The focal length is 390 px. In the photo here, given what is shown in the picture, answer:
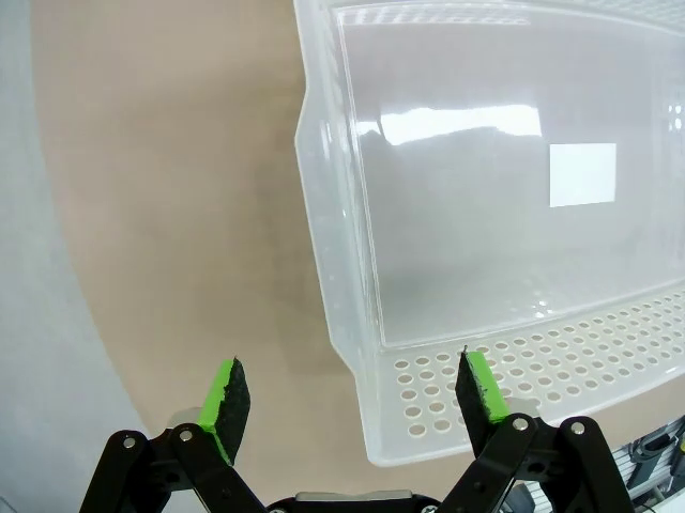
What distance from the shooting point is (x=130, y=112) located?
0.564 ft

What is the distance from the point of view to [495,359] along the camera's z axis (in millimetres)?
204

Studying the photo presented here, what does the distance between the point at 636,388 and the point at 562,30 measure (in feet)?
0.65

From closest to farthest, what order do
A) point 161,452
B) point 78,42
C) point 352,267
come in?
point 161,452 → point 352,267 → point 78,42

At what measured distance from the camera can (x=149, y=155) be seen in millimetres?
181

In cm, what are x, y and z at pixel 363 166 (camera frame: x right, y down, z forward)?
(1.0, -4.7, 18.6)

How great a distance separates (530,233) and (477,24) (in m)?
0.12

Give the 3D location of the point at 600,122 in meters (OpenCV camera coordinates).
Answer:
(0.148, -0.080, 0.177)

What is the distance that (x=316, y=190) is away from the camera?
0.382ft

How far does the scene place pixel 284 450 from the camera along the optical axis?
25.6cm

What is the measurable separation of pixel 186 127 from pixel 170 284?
0.09 m

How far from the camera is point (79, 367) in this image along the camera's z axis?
0.23 m

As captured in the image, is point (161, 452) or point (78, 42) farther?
point (78, 42)

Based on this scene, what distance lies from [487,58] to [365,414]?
0.18 metres

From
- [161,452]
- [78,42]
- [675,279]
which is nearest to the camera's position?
[161,452]

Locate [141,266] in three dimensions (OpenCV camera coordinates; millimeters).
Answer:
(-115, 3, 203)

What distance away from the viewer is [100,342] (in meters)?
0.22

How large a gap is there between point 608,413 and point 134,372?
375 millimetres

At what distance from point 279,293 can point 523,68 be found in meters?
0.18

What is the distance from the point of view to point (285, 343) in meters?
0.22

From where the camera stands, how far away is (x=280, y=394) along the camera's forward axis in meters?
0.24

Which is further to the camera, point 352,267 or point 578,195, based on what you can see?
point 578,195

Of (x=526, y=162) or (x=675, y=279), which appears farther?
(x=675, y=279)
